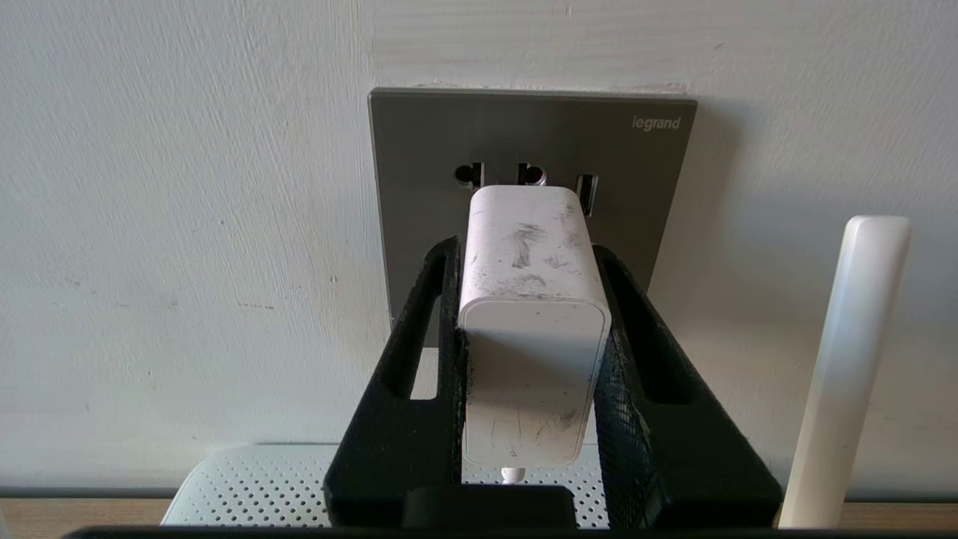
Q1. In inches, what is the displacement from the camera's optical center to the dark grey Legrand wall socket? Use the axes x right, y up, z forward.
A1. -0.2, 1.5, 5.3

Q2. Taking the camera as the origin, where is the white adapter? Express it as x, y, z in inches along x right, y up, z forward.
A2. 0.4, -0.2, 3.6

